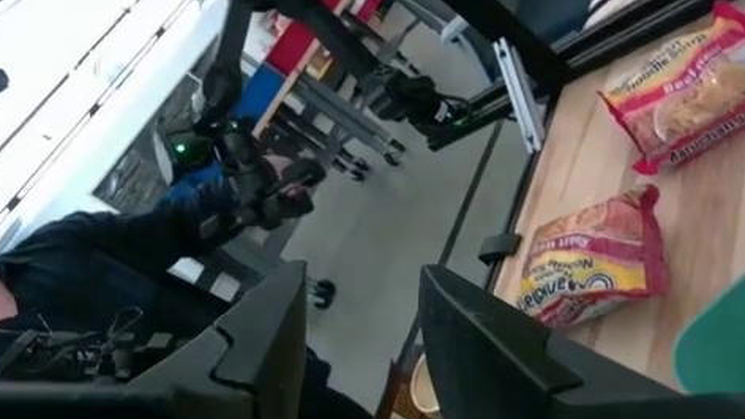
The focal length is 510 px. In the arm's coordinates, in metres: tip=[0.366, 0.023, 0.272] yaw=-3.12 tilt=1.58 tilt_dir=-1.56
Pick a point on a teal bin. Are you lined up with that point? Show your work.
Teal bin: pixel (722, 366)
Going straight down, the gripper lands: below the picture
Offset right in the picture ≈ 0.033 m
Offset up in the picture ≈ 0.138 m
Picture right, in the arm's axes = (cos(yaw), sin(yaw)) = (cos(-3.12), sin(-3.12)) = (-1.000, -0.022)
Picture up, in the arm's axes = (-sin(yaw), cos(yaw)) = (0.022, -1.000)
Move = offset right × picture right + offset up × picture up = 0.033 × (-1.000, -0.022) + 0.138 × (0.022, -1.000) = (-0.030, -0.139) m
Target = tip + move = (0.366, 0.023) + (-0.030, -0.139) = (0.336, -0.116) m
Distance to move = √((-0.030)² + (-0.139)²) = 0.142 m
Lined up (within 0.02 m)? 0.142 ≥ 0.02, so no
